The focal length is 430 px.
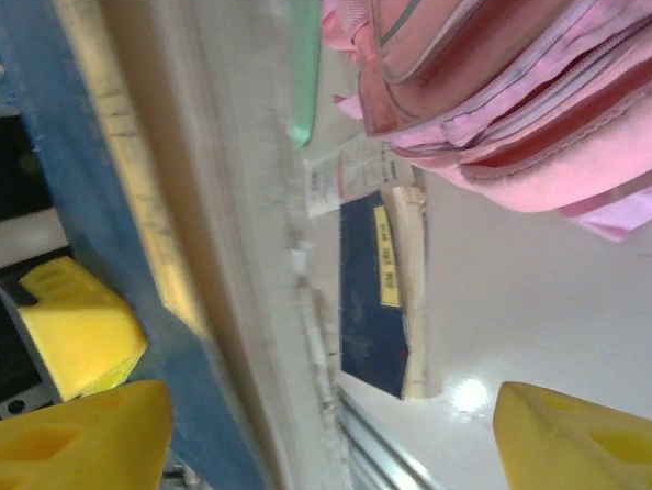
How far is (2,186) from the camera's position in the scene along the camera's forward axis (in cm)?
17.4

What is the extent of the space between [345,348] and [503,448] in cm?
38.6

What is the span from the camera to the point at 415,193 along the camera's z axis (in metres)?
0.377

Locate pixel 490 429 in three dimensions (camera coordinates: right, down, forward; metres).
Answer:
(0.119, 0.134, 0.310)

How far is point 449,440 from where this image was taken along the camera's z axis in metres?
0.343

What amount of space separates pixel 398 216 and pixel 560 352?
6.53 inches

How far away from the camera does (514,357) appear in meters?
0.295

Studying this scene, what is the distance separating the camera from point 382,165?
424 mm

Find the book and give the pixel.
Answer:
(143, 236)

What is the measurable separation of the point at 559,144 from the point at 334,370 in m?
0.367

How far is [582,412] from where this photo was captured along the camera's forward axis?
0.075 meters

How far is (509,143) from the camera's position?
0.234 meters

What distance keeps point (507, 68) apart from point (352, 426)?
0.386 metres

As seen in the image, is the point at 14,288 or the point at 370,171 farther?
the point at 370,171

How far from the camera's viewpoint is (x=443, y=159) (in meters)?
0.282

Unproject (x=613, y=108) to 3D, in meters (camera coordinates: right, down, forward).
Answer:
(0.125, -0.060, 0.186)

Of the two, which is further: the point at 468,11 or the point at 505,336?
the point at 505,336

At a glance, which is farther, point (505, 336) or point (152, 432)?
point (505, 336)
